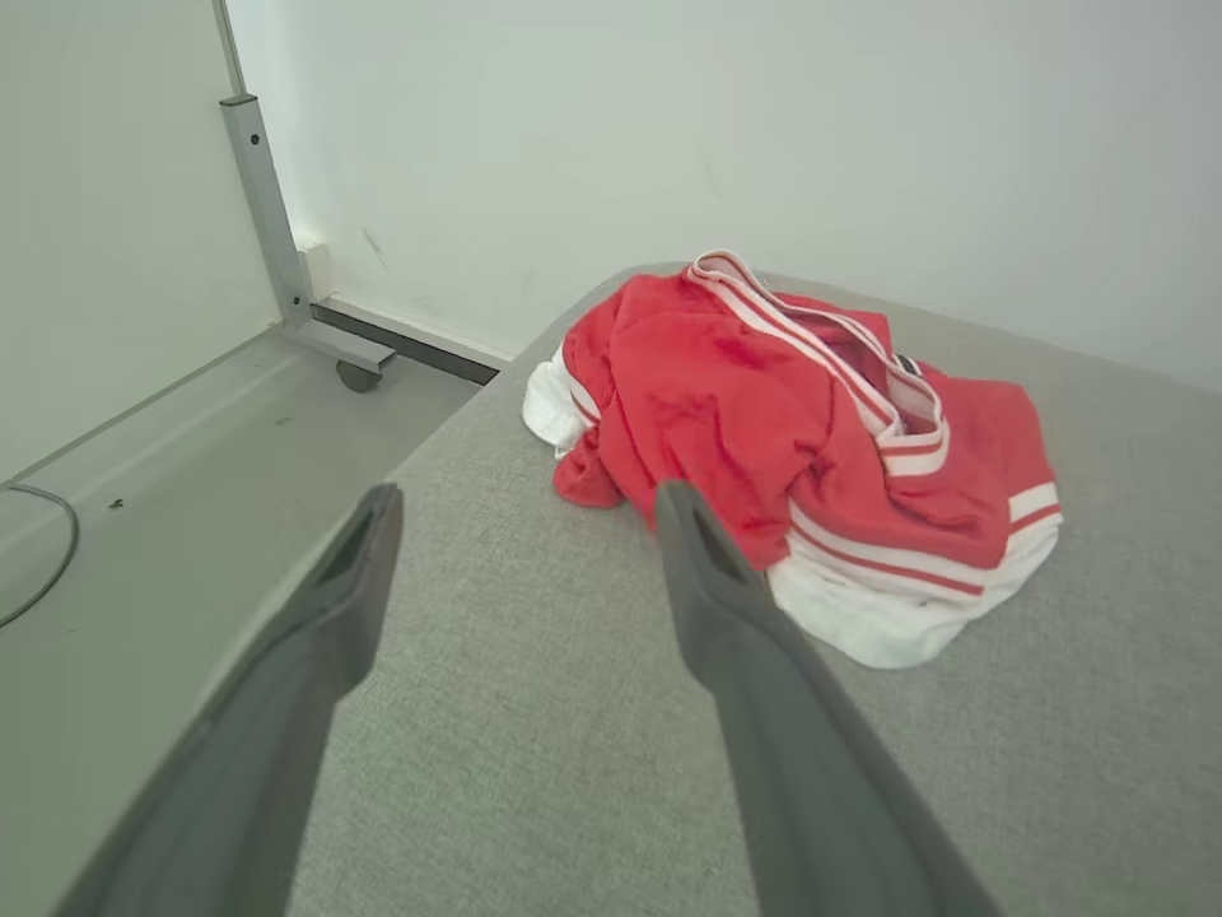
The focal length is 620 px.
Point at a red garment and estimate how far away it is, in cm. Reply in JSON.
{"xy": [801, 432], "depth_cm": 24.9}
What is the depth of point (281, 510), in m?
0.821
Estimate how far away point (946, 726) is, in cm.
21.3
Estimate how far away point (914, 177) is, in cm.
52.3
